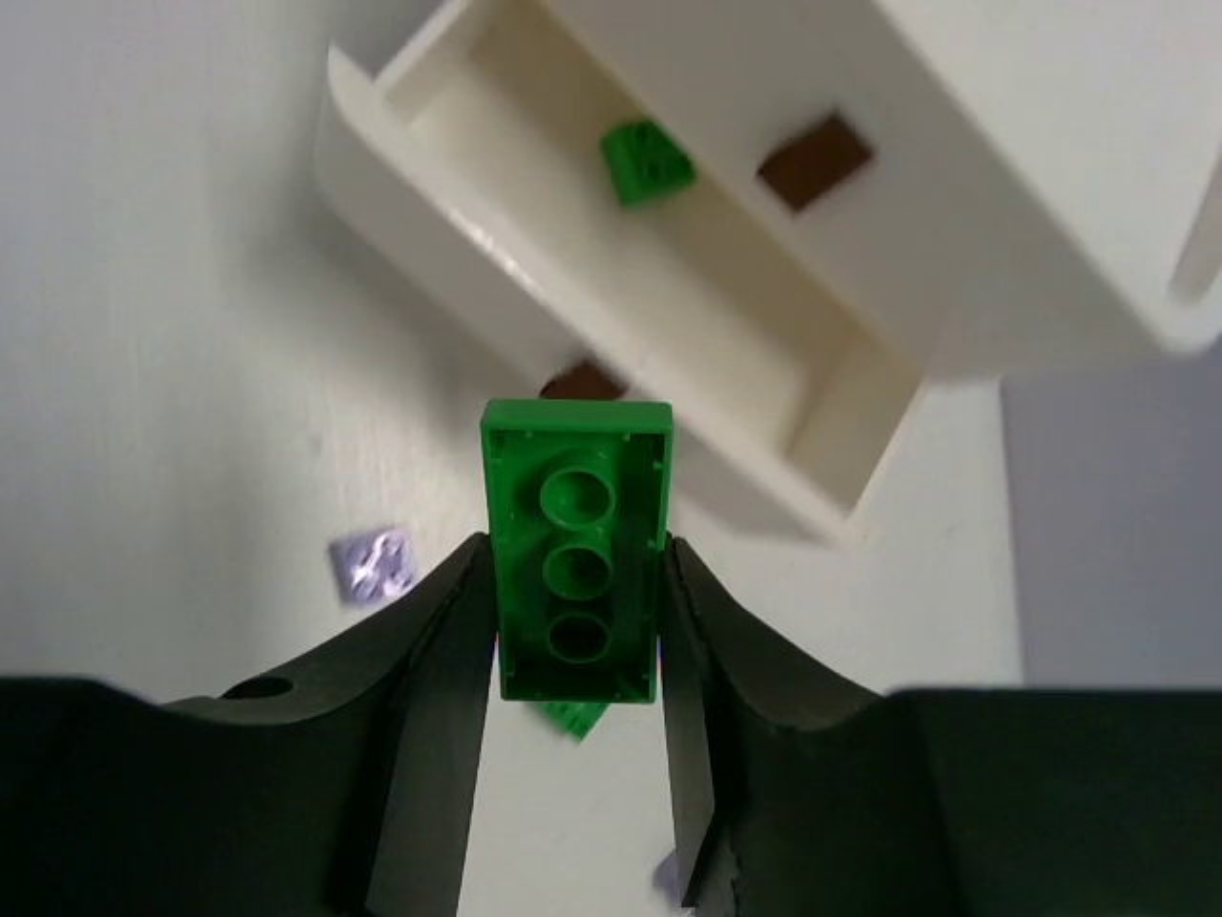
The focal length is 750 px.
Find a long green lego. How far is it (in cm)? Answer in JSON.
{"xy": [575, 469], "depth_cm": 12.5}
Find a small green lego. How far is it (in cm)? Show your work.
Location: (646, 163)
Endpoints: (634, 122), (660, 196)
Size in pixels = sqrt((660 - 634)^2 + (196 - 122)^2) = 78 px
Actual size: about 3.2 cm
Depth = focal length * actual size / size in pixels = 750 * 3.2 / 78 = 30.8 cm
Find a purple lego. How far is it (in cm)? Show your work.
Location: (371, 562)
Endpoints: (335, 576), (413, 559)
Size in pixels = sqrt((413 - 335)^2 + (576 - 559)^2) = 80 px
Actual size: about 3.8 cm
Depth = focal length * actual size / size in pixels = 750 * 3.8 / 80 = 35.6 cm
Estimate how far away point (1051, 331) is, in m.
0.261
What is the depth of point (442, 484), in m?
0.386
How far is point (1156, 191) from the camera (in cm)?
24.9
